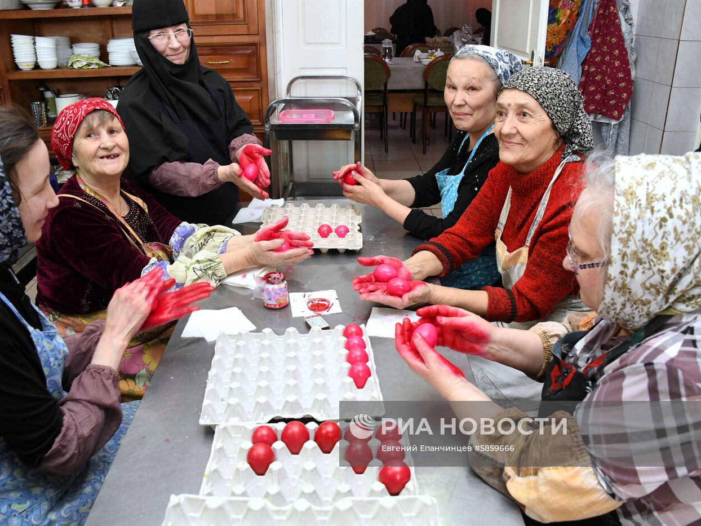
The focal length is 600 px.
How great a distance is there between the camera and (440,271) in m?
2.09

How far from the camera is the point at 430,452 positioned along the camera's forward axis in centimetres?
123

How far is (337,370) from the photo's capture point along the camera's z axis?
4.65 feet

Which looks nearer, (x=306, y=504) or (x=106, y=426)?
(x=306, y=504)

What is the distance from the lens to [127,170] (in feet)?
8.27

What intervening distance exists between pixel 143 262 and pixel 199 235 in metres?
0.32

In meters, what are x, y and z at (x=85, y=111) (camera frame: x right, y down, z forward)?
(-0.88, -0.50, 1.97)

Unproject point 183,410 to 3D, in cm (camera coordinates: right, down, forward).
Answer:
(-38, 34, 136)

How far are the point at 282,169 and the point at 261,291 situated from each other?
2.76 m

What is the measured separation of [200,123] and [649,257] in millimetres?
2243

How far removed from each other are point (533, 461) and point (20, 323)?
109 cm

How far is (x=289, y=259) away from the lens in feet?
6.57

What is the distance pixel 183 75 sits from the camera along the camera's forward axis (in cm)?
273

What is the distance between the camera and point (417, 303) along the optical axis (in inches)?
70.3

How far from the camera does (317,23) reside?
4387 mm

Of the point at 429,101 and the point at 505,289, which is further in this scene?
the point at 429,101

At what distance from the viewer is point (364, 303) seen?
6.04 feet

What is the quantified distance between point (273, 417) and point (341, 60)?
3657mm

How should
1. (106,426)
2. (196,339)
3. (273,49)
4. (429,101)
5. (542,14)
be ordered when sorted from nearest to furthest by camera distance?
1. (106,426)
2. (196,339)
3. (542,14)
4. (273,49)
5. (429,101)

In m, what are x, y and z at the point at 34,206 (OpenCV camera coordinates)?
(-0.70, -0.13, 1.32)

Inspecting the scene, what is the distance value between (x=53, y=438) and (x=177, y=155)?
1587mm

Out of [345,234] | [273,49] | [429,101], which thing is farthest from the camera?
[429,101]

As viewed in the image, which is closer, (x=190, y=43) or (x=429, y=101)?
(x=190, y=43)
